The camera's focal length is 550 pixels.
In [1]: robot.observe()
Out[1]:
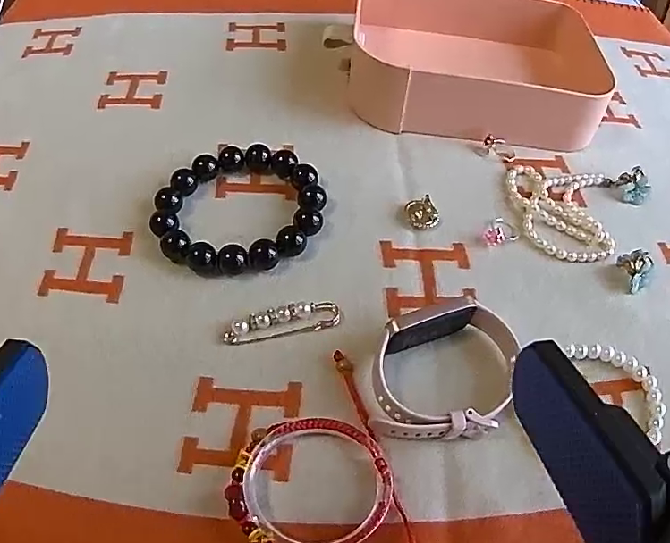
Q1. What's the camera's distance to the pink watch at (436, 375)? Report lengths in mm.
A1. ~254mm

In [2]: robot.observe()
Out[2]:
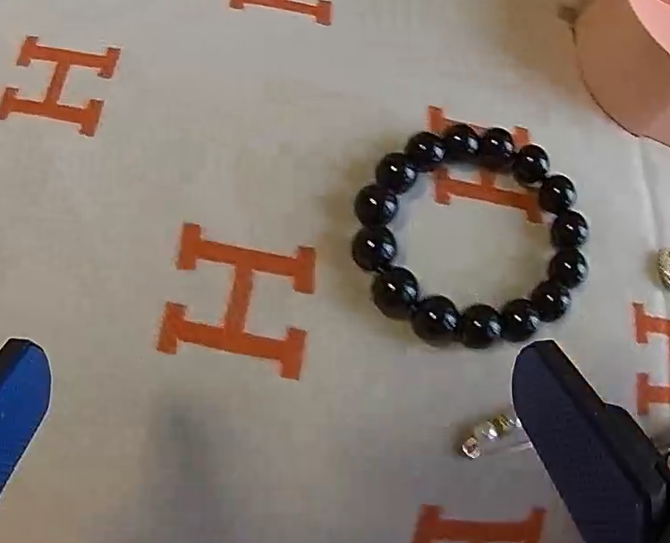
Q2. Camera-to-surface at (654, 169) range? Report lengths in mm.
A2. ~251mm

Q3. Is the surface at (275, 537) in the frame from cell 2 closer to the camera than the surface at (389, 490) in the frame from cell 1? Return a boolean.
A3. true

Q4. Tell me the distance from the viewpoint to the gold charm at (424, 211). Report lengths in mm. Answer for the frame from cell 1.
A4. ~308mm

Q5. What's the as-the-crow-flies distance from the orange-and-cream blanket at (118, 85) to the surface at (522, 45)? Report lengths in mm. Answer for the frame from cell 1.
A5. ~323mm

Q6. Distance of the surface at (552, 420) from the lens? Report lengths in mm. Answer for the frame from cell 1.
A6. ~97mm

